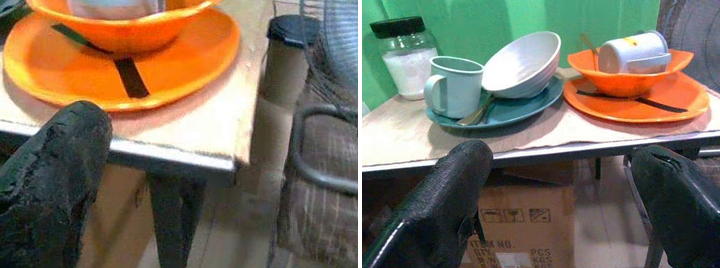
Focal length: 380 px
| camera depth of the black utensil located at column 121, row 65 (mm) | 336 |
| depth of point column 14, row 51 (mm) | 341 |
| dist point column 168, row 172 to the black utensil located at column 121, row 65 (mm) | 126 |
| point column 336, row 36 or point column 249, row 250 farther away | point column 249, row 250 |
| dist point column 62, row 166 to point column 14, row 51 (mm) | 303 |
